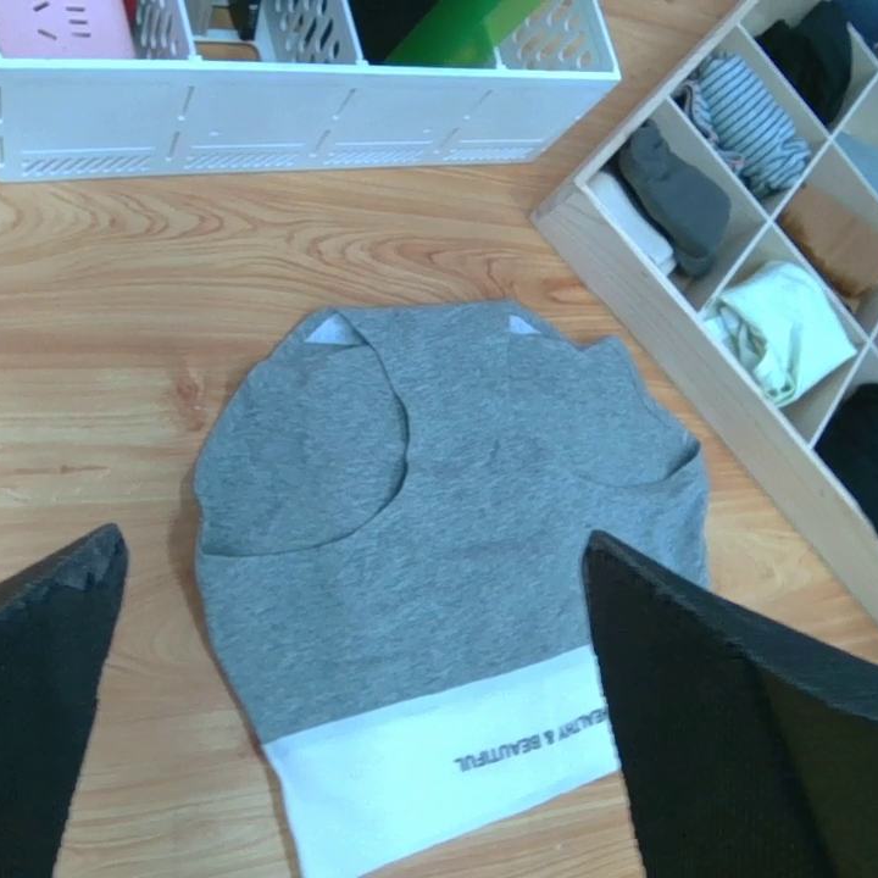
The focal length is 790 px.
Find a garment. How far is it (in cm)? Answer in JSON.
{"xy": [776, 324], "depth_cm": 49.8}
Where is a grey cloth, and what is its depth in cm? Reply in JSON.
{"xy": [428, 446], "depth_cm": 44.3}
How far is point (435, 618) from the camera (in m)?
0.425
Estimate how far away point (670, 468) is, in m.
0.511
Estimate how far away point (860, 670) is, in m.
0.086
